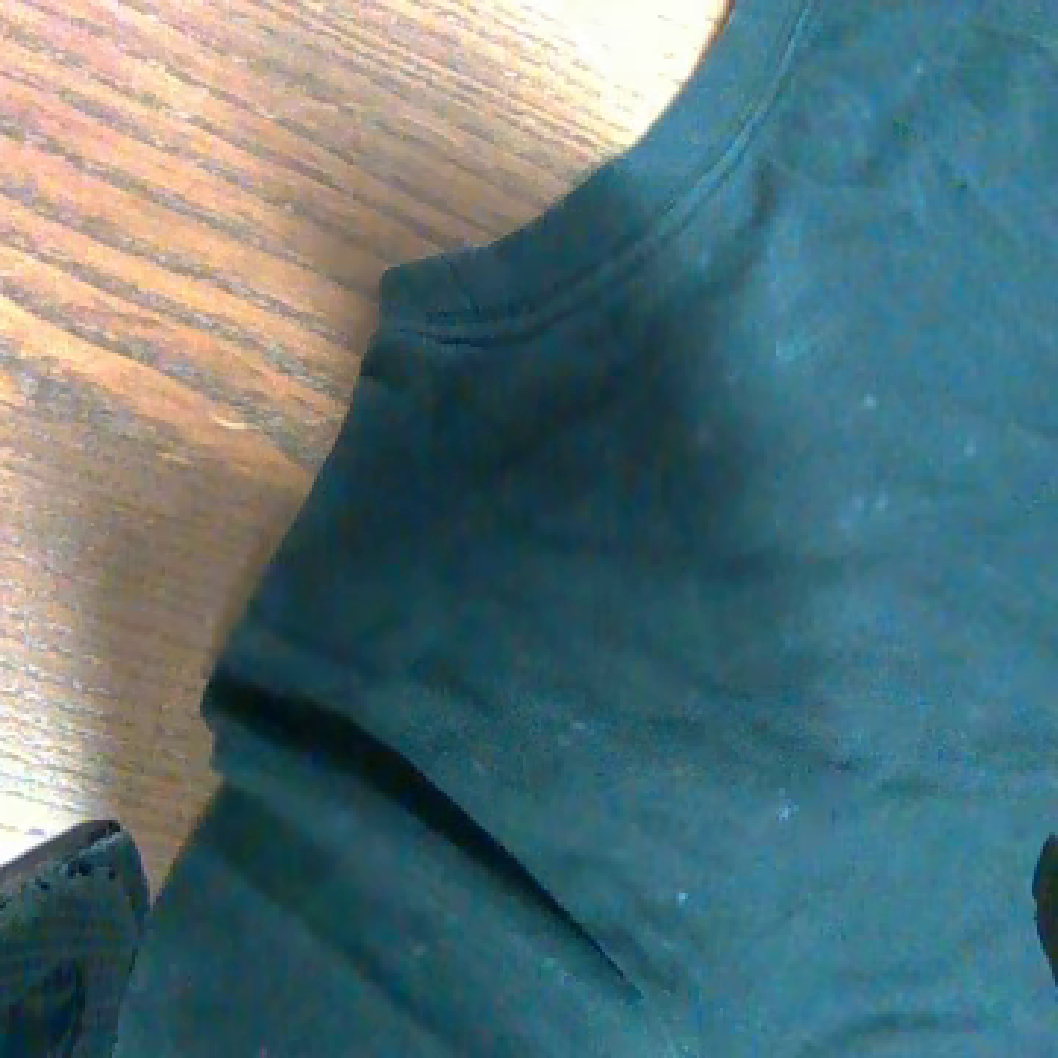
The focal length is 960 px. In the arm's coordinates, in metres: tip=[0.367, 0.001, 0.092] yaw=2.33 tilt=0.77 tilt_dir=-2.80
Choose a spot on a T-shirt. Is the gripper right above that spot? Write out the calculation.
T-shirt: pixel (918, 501)
Going straight down, the gripper lands at: (400, 812)
Gap right in the image ≈ 0.128 m
Gap up in the image ≈ 0.077 m
Image right, in the arm's axes = (cos(yaw), sin(yaw)) = (cos(2.33), sin(2.33)) = (-0.688, 0.725)
Image up, in the arm's axes = (-sin(yaw), cos(yaw)) = (-0.725, -0.688)
Move = gap right * image right + gap up * image up = 0.128 * (-0.688, 0.725) + 0.077 * (-0.725, -0.688) = (-0.144, 0.040) m
New position = tip + move = (0.367, 0.001) + (-0.144, 0.040) = (0.223, 0.041) m
Length of the move = sqrt((-0.144)^2 + 0.040^2) = 0.149 m
Lined up (within 0.02 m)? 0.149 >= 0.02, so no
